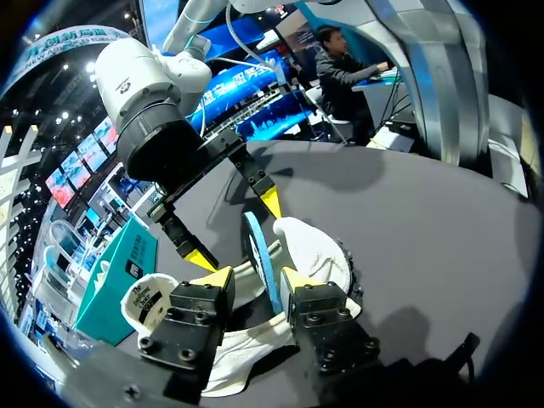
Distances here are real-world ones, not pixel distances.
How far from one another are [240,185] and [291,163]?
0.560 ft

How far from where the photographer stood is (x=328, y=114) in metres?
1.417

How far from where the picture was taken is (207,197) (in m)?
0.619

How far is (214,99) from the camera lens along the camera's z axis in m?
1.999

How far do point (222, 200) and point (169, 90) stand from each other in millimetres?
393

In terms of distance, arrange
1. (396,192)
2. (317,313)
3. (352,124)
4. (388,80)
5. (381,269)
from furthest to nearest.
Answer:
(352,124)
(388,80)
(396,192)
(381,269)
(317,313)

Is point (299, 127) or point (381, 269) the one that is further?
point (299, 127)

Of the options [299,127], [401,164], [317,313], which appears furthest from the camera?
[299,127]

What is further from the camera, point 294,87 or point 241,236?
point 294,87

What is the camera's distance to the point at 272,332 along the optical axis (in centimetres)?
10.2

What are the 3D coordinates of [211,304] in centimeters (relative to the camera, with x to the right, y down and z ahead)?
(-2.4, 4.5, 6.8)

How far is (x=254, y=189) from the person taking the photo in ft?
0.591

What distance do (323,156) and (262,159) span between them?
0.799 ft

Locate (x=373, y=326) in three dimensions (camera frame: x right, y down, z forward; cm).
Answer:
(10.8, 12.4, 12.5)

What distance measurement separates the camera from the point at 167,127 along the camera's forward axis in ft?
0.343

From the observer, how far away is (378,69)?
0.745 meters

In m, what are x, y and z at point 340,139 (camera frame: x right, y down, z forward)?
(0.842, -0.725, 1.836)

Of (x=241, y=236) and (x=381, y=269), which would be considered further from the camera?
(x=241, y=236)

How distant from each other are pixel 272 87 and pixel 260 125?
0.660 meters

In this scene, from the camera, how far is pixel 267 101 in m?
2.321

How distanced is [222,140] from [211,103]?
231.2 cm

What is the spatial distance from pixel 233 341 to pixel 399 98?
3.582ft

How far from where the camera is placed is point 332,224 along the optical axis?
0.835 ft
